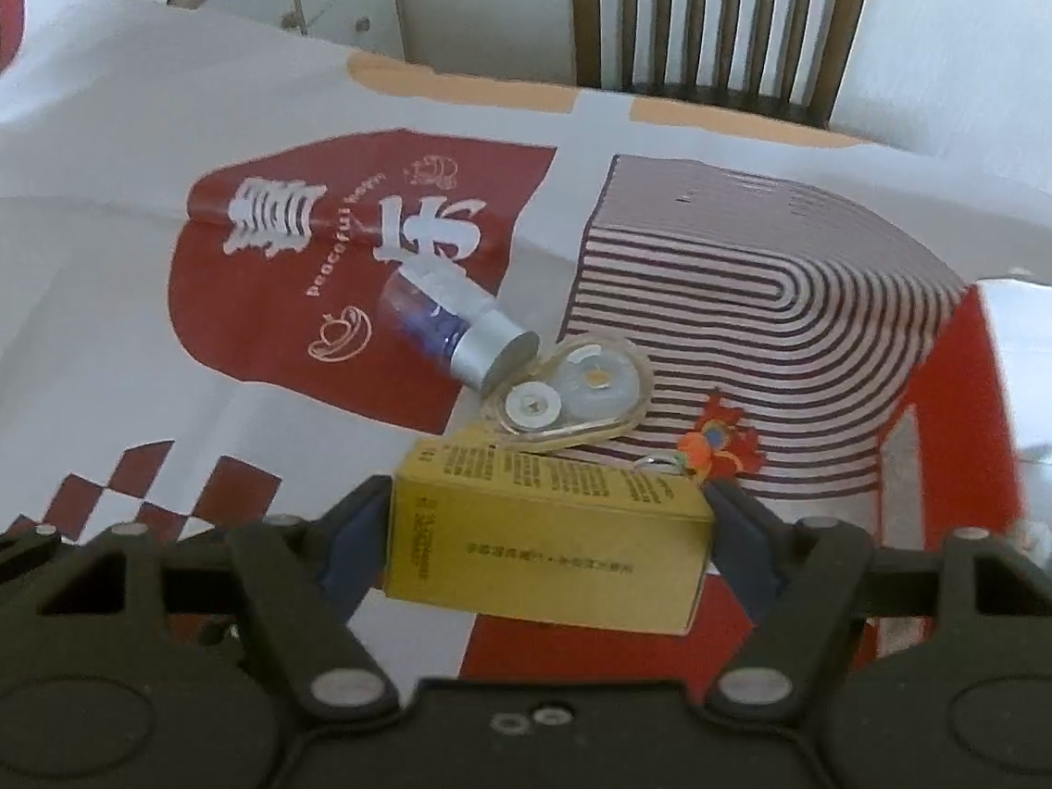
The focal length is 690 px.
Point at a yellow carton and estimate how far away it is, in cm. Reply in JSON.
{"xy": [494, 530], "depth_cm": 12.4}
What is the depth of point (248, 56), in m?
0.528
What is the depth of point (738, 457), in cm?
28.0
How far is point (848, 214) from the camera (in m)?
0.388
